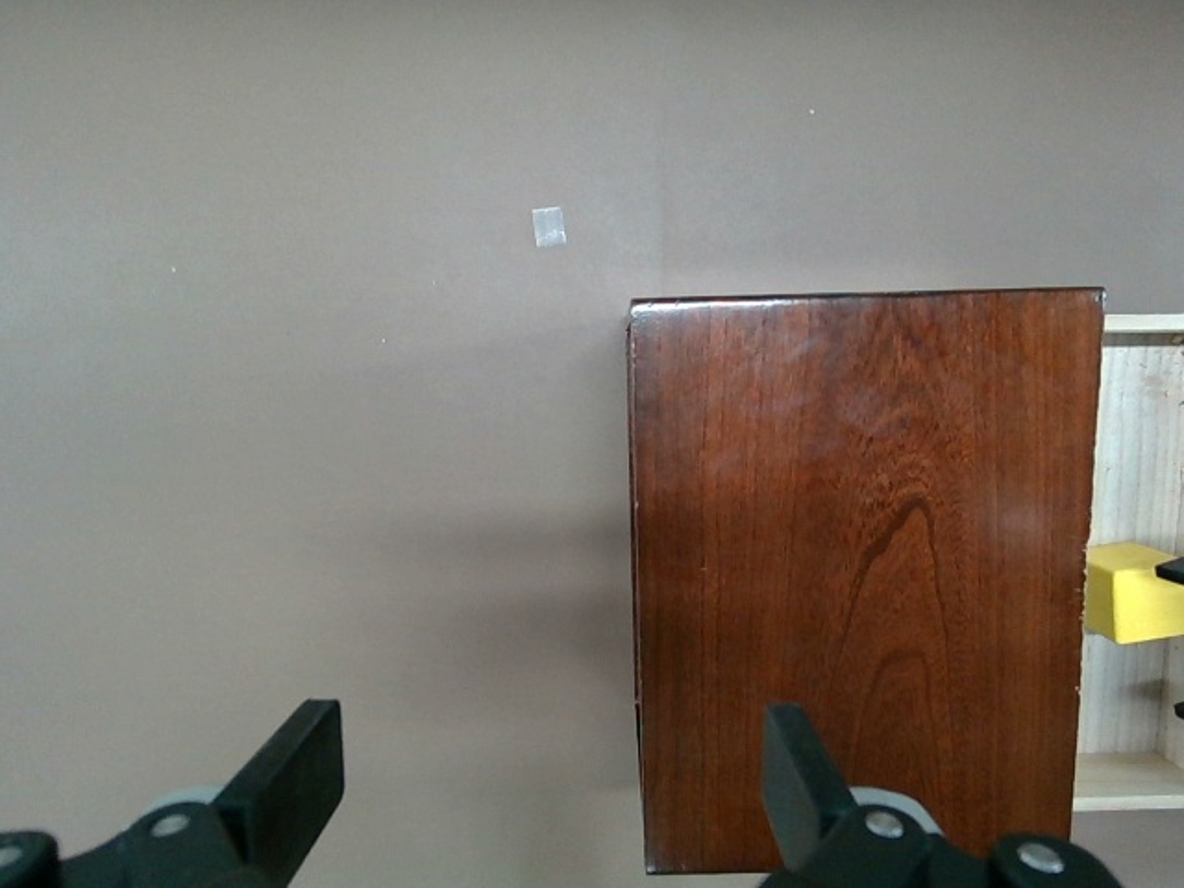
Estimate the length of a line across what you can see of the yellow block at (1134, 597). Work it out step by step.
Actual span: about 6.5 cm
Edges: (1134, 544), (1134, 641)
Span in the image = 641 - 544 = 97 px
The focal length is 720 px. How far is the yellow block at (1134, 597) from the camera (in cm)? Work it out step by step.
Depth = focal length * actual span / span in the image = 720 * 6.5 / 97 = 48.2 cm
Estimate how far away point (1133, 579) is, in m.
0.45
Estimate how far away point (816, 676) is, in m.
0.41
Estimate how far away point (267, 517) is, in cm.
61.6
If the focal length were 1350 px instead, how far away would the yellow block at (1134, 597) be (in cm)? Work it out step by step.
Depth = focal length * actual span / span in the image = 1350 * 6.5 / 97 = 90.5 cm
